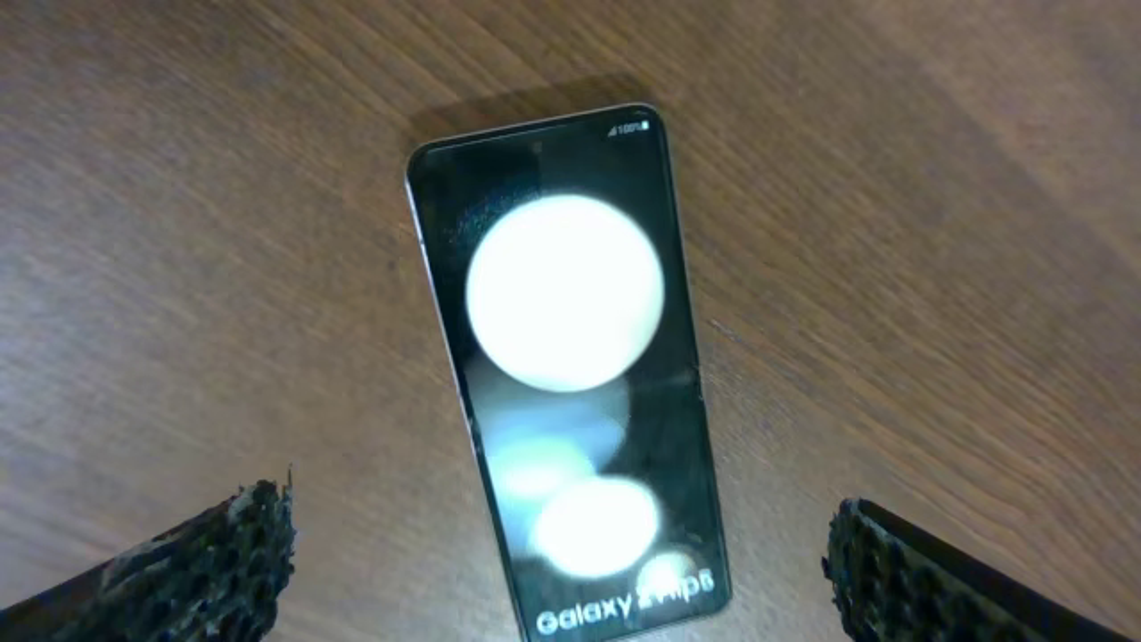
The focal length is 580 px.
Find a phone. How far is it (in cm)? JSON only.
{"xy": [544, 211], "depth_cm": 17.9}
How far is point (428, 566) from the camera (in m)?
0.201
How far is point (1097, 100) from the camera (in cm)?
20.7
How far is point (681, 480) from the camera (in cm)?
20.2
